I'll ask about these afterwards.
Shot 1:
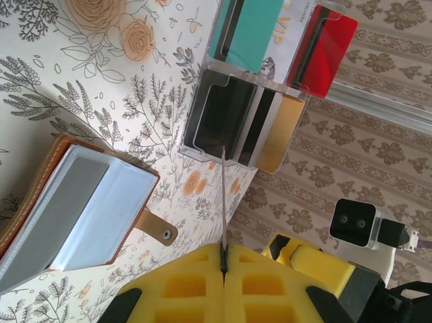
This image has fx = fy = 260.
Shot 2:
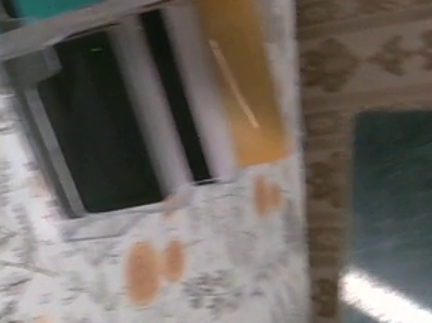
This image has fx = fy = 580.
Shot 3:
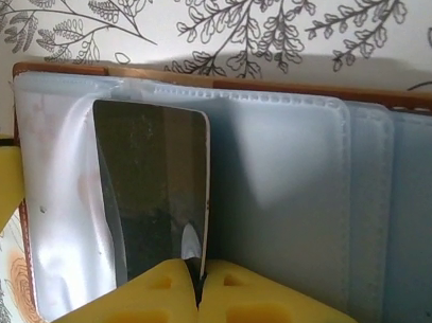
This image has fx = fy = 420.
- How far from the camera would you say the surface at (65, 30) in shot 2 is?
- 9.6 in
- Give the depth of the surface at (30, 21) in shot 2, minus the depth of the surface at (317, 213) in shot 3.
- 6.1 in
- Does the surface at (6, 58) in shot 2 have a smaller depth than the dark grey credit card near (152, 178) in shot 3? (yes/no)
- no
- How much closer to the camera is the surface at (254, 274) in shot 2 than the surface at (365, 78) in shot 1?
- 7.1 in
